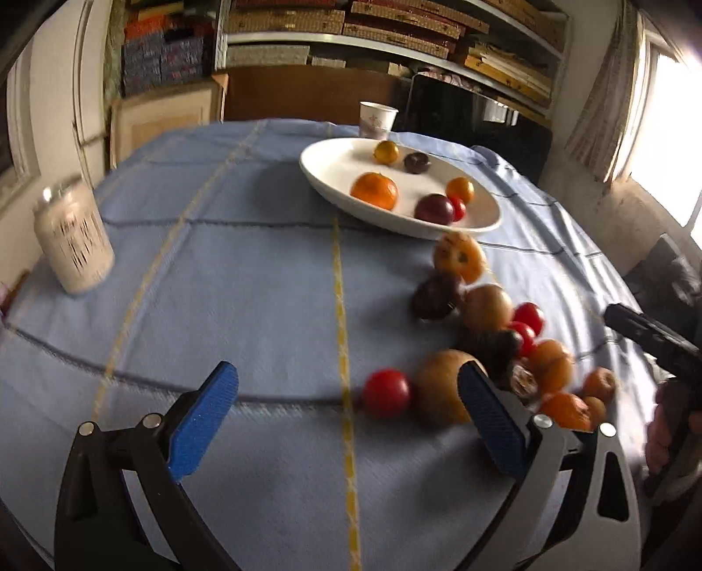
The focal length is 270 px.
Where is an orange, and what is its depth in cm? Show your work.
Position in the image: (374, 189)
Edges: (355, 181), (397, 197)
Span in pixels = √((397 - 355)² + (197 - 181)²) = 45 px
Actual span ≈ 4.2 cm
Depth = focal length × actual span / span in pixels = 270 × 4.2 / 45 = 25.2 cm
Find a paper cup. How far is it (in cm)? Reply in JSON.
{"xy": [376, 121], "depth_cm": 43.0}
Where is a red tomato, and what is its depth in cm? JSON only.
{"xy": [530, 314], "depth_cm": 18.3}
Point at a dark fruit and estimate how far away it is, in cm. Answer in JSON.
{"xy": [435, 209], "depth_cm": 23.8}
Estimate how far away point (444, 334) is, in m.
0.187
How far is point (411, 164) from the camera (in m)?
0.371
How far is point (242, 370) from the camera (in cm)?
14.5
